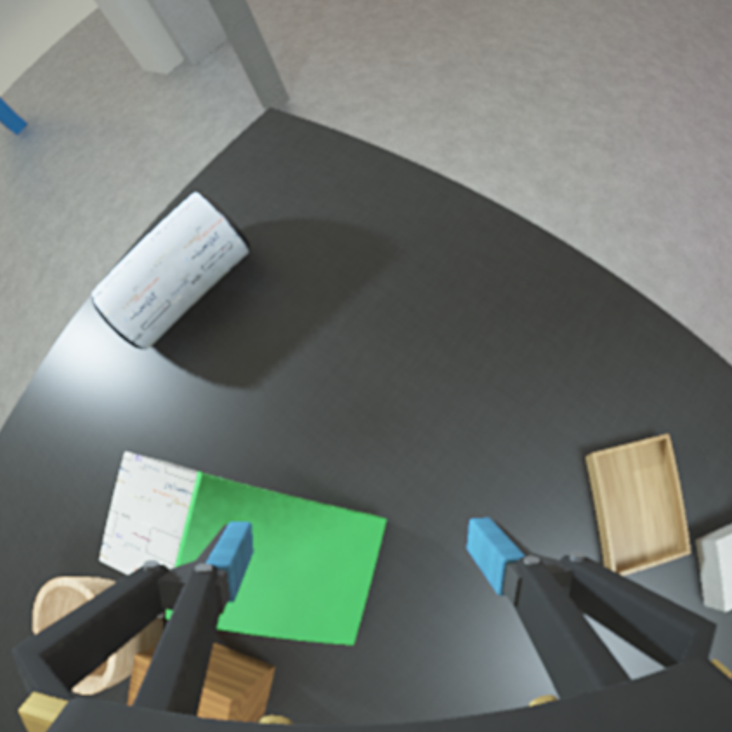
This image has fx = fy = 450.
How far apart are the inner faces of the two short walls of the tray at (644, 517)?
7.5 cm
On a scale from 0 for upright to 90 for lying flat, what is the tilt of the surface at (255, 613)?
53 degrees
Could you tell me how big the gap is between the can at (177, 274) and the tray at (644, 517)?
28.4 cm
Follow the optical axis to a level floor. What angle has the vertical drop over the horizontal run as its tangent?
69 degrees
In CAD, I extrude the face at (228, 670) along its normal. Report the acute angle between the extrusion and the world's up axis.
90 degrees
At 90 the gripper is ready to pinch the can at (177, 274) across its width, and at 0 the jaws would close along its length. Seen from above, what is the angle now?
41 degrees
